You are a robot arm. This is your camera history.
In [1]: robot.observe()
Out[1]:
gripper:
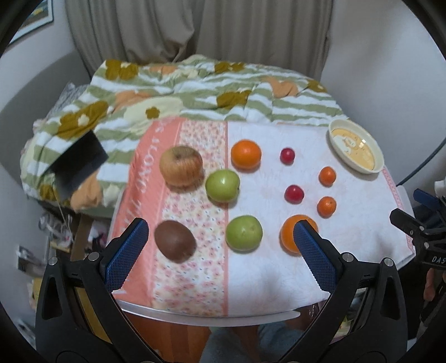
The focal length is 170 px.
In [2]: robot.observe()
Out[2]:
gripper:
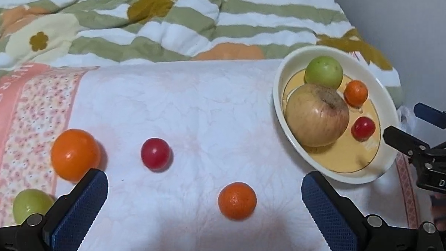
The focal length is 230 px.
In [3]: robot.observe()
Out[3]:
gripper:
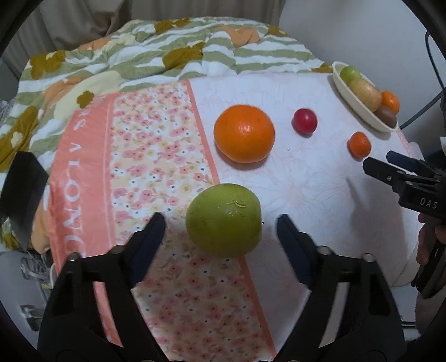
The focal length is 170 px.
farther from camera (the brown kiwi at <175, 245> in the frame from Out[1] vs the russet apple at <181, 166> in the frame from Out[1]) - the russet apple
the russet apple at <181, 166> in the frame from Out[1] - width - 2.8 in
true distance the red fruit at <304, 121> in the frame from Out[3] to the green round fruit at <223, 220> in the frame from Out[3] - 6.0 in
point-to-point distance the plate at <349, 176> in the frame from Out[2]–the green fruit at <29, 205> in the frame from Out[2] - 13.4 in
